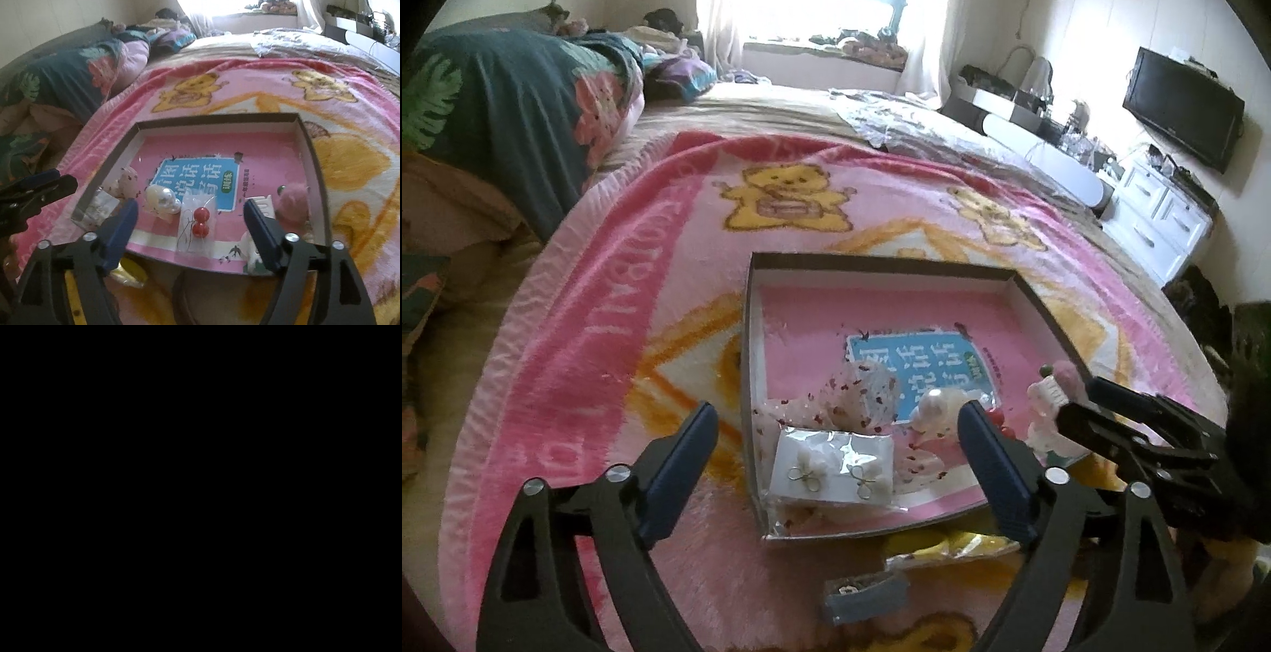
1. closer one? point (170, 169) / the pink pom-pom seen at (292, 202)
The pink pom-pom seen at (292, 202), I think.
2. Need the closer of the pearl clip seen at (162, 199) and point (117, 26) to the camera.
The pearl clip seen at (162, 199) sits closer.
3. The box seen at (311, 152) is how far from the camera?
It's about 0.191 m away.
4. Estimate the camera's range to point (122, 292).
It's 0.143 m away.
